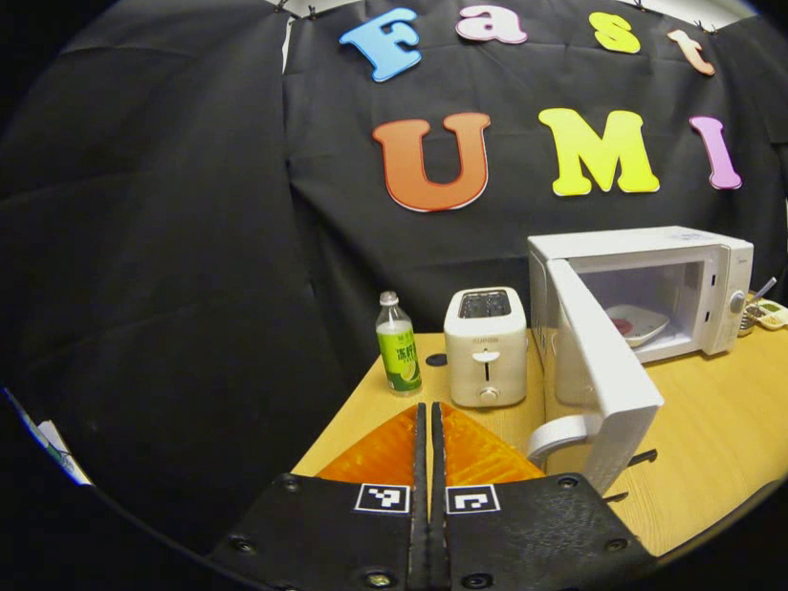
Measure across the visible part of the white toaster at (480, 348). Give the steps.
Real size ≈ 10.9 cm
Opposite edges: (447, 351), (527, 344)
Size in pixels = √((527 - 447)² + (351 - 344)²) = 80 px
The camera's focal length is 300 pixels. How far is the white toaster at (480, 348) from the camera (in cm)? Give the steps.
Depth = focal length · real size / size in pixels = 300 · 10.9 / 80 = 40.9 cm
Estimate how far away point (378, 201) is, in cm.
72.6
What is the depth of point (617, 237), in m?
0.505
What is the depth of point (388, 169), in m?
0.717
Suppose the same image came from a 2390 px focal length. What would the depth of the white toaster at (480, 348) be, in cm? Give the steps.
Depth = focal length · real size / size in pixels = 2390 · 10.9 / 80 = 325.6 cm
